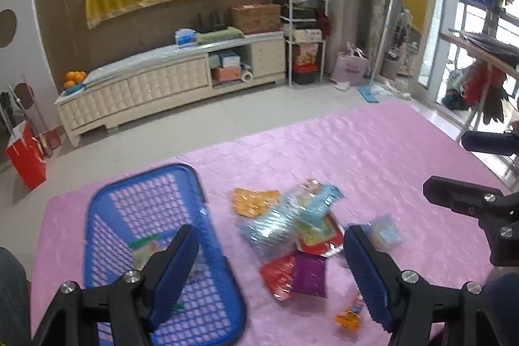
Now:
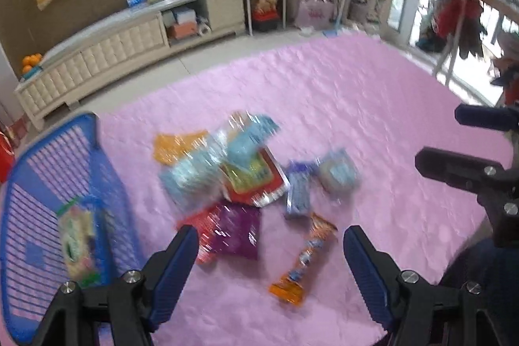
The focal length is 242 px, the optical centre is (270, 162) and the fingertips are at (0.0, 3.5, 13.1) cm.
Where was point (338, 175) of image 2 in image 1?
[385, 236]
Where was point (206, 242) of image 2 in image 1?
[282, 283]
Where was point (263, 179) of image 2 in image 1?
[327, 235]
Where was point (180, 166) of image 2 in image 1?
[260, 220]
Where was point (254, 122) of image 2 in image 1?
[323, 190]
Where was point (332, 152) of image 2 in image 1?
[380, 217]
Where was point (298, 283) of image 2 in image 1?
[357, 314]
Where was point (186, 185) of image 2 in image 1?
[267, 237]
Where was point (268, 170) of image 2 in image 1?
[332, 229]
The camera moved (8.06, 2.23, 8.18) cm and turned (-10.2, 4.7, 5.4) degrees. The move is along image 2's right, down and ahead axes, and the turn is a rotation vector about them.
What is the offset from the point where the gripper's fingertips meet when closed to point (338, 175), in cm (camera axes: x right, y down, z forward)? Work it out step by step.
Match in image 1: (385, 236)
Lens distortion: too large to triangulate
Estimated depth ~ 30.2 cm
Right of the camera ~ 8.7 cm
Down from the camera ~ 1.7 cm
From the fingertips = (right, down, depth) - fingertips = (8.7, 1.7, 30.2) - (0.0, 3.5, 13.1) = (8.7, -1.8, 17.1) cm
Would closing now pinch that exact spot? no
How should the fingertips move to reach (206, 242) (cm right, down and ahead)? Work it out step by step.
Match in image 1: (282, 283)
Lens distortion: too large to triangulate
Estimated depth ~ 25.0 cm
Right of the camera ~ -7.0 cm
Down from the camera ~ 8.8 cm
From the fingertips = (right, down, depth) - fingertips = (-7.0, 8.8, 25.0) - (0.0, 3.5, 13.1) = (-7.0, 5.3, 11.9) cm
Would closing now pinch that exact spot? no
